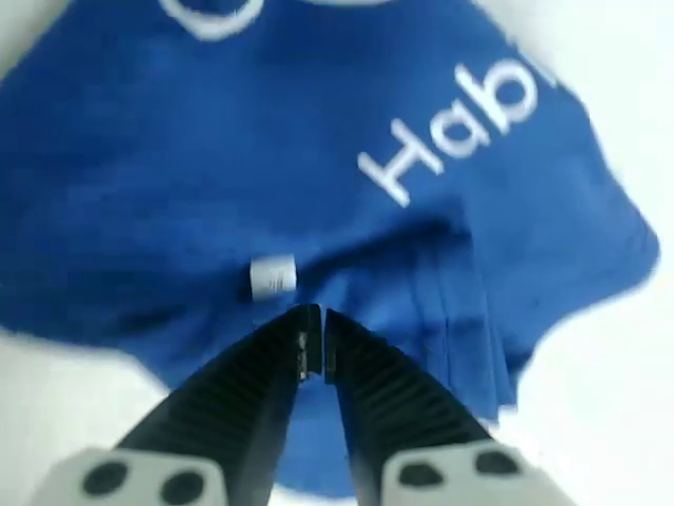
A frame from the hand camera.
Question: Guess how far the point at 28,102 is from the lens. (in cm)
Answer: About 12.9 cm

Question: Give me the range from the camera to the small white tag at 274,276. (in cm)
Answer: About 14.9 cm

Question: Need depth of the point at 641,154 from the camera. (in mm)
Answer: About 158 mm

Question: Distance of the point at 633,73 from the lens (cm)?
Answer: About 14.9 cm

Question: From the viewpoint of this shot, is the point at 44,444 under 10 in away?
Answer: Yes

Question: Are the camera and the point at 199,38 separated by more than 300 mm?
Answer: No

